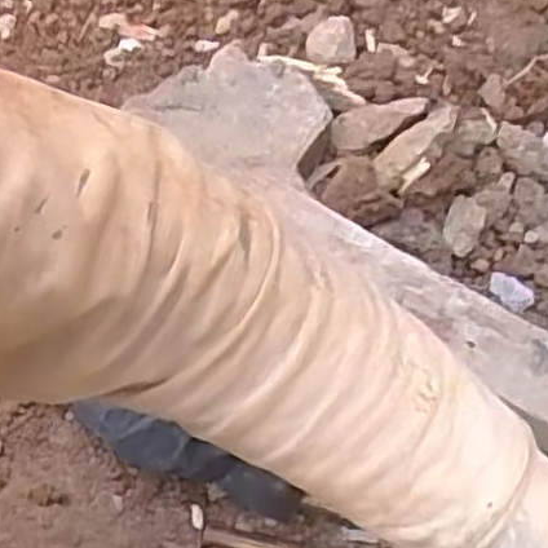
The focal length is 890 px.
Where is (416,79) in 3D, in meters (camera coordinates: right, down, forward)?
(0.109, -0.148, 0.717)

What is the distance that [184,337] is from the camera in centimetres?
30.6

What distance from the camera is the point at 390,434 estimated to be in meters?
0.320

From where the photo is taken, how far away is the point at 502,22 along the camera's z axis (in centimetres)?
75.8

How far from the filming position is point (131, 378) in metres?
0.318

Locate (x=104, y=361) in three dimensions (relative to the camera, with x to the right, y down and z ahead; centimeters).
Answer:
(-5.8, 3.0, 29.9)

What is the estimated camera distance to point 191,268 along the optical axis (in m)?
0.293

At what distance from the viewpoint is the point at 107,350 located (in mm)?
296

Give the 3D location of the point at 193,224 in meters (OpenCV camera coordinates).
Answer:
(-0.027, -0.016, 0.291)

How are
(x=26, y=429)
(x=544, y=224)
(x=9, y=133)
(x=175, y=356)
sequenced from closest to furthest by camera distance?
1. (x=9, y=133)
2. (x=175, y=356)
3. (x=26, y=429)
4. (x=544, y=224)

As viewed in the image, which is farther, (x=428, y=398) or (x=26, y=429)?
(x=26, y=429)

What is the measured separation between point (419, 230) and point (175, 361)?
36.6 centimetres

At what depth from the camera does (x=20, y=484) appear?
55.7cm

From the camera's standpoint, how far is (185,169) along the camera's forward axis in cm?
29.7

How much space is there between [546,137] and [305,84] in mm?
191

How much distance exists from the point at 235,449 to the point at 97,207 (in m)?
0.116

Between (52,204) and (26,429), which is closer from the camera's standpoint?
(52,204)

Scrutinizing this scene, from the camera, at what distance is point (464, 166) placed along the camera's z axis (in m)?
0.685

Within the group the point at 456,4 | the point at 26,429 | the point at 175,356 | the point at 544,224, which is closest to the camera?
the point at 175,356

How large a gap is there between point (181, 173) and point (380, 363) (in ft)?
0.315

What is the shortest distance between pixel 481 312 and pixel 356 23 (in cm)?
30.4

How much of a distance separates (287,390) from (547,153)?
17.96 inches

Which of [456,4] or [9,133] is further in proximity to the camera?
[456,4]
